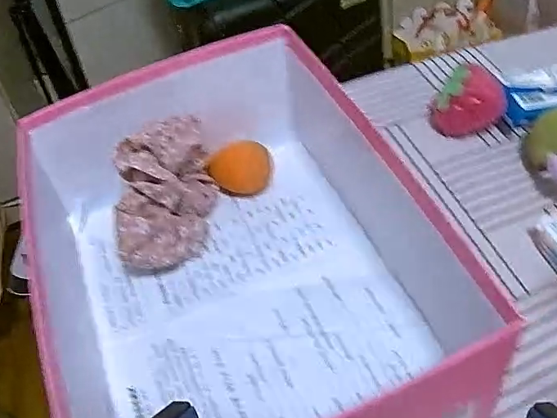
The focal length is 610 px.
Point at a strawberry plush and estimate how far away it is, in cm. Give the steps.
Pixel: (464, 101)
Endpoints: (445, 88), (494, 125)
Apparent span = √((494 − 445)² + (125 − 88)²) = 61 px
Actual span ≈ 5.1 cm
Depth = focal length × actual span / apparent span = 610 × 5.1 / 61 = 51.0 cm
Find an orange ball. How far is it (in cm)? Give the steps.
Pixel: (239, 166)
Endpoints: (239, 140), (239, 196)
Apparent span = 196 − 140 = 56 px
Actual span ≈ 4.2 cm
Depth = focal length × actual span / apparent span = 610 × 4.2 / 56 = 45.8 cm
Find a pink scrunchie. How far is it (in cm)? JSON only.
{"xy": [163, 207], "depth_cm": 39.4}
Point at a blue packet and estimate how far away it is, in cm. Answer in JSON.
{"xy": [546, 87], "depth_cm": 50.6}
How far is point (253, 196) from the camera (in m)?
0.459
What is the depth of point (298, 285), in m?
0.406
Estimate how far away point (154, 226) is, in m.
0.381
